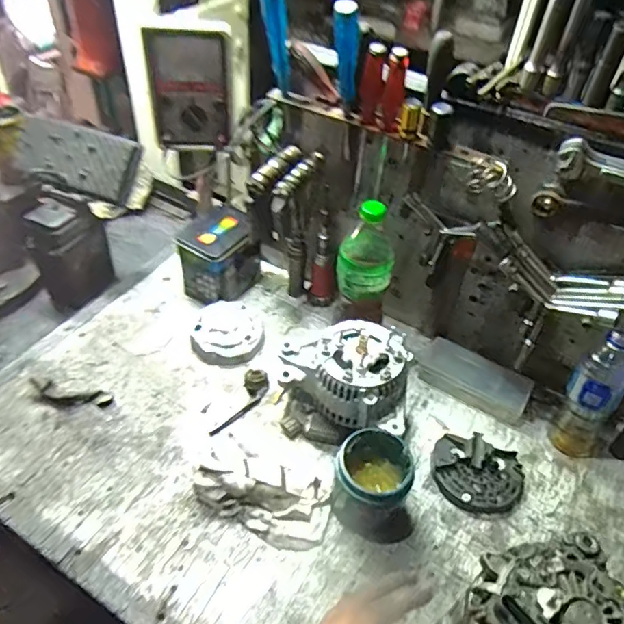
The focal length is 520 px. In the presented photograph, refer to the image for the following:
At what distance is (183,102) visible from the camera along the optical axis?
778 millimetres

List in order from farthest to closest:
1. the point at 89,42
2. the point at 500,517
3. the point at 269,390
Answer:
the point at 89,42 > the point at 269,390 > the point at 500,517

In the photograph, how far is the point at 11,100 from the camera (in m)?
1.15

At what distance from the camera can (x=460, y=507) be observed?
674 mm

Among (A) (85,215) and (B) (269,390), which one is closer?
(B) (269,390)

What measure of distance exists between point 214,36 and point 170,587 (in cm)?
71.5

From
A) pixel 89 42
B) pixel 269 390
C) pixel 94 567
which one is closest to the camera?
pixel 94 567

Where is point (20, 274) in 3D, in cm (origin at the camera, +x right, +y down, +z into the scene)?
(-50.6, -6.6, 90.3)

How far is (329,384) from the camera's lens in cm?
66.1

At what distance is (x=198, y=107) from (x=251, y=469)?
537 mm

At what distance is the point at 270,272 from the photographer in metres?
0.98

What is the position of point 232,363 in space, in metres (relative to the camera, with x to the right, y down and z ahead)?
(-0.125, 0.081, 0.815)

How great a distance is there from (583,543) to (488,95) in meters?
0.49

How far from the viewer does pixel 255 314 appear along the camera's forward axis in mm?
872

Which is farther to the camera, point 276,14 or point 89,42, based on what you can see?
point 89,42

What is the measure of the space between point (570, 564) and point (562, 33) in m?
0.51

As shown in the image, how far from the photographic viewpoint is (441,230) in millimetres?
700

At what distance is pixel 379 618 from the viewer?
389 mm

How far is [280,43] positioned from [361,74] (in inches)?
4.56

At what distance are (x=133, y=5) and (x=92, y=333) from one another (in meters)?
0.67

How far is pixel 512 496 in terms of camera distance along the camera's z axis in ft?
2.23

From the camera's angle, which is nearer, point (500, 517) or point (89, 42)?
point (500, 517)

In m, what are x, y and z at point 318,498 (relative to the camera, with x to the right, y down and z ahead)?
(0.008, 0.235, 0.655)
